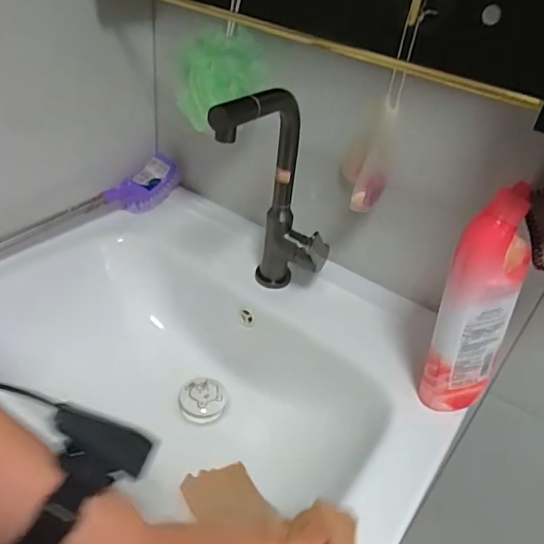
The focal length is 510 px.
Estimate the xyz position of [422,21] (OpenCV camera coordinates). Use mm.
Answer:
(147, -245, 495)

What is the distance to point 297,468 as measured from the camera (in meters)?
0.634

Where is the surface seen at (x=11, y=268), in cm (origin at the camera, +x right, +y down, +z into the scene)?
(-35.7, -0.5, 69.5)

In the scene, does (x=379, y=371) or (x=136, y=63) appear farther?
(x=136, y=63)

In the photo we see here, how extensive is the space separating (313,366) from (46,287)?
1.278 ft

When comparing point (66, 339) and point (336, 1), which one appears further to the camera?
point (66, 339)

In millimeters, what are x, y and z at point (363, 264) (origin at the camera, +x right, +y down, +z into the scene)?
(131, -11, 722)

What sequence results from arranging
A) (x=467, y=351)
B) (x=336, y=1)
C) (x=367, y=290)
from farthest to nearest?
1. (x=367, y=290)
2. (x=336, y=1)
3. (x=467, y=351)

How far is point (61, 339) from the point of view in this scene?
0.696 meters

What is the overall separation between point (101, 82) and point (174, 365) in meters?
0.441

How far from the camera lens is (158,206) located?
2.833 ft

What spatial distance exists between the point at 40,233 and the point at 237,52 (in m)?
0.371

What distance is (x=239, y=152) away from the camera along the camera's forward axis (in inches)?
31.60

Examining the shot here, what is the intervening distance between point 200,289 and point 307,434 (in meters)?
0.259

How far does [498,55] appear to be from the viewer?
20.82 inches

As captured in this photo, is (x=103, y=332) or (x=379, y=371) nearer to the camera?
(x=379, y=371)

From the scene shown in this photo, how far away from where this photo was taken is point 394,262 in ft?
2.285

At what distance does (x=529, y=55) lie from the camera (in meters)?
0.523

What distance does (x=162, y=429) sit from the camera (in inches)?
27.21

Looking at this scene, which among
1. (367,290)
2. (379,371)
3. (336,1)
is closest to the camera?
(336,1)

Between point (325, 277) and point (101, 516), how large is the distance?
0.472 meters

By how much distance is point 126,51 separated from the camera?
0.744 m

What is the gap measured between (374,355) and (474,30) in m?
0.388
